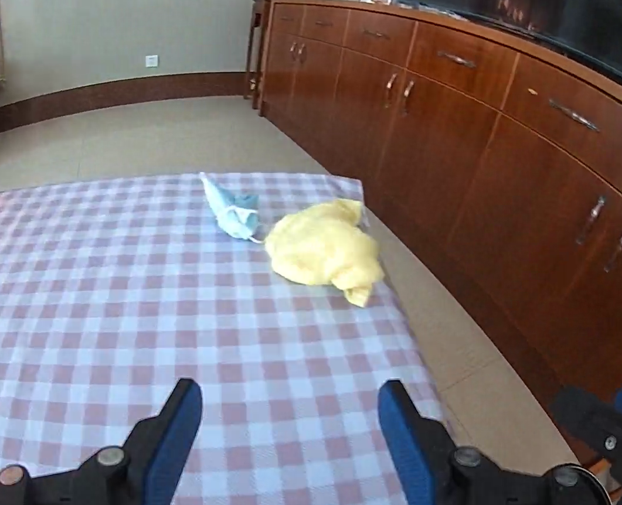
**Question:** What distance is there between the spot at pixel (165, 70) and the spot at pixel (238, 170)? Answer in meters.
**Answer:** The distance separating the spot at pixel (165, 70) and the spot at pixel (238, 170) is roughly 1.32 m.

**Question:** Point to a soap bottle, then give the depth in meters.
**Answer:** I don't see the soap bottle anywhere in the frame.

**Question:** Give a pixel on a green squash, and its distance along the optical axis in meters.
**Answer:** I can't spot any green squash.

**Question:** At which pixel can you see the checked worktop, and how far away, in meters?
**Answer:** (33, 318), 0.21 m

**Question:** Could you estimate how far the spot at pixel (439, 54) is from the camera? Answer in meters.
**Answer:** In this image, the depth of the spot at pixel (439, 54) is roughly 0.89 m.

